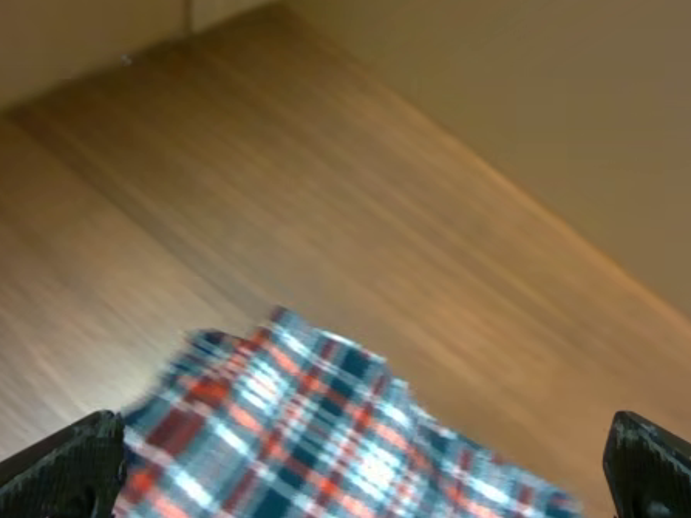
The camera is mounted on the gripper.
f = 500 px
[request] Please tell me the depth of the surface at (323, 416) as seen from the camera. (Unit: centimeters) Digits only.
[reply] 26.1
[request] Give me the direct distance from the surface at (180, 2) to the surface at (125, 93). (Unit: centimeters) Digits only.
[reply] 9.5
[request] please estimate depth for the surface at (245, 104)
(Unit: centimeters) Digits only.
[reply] 43.8
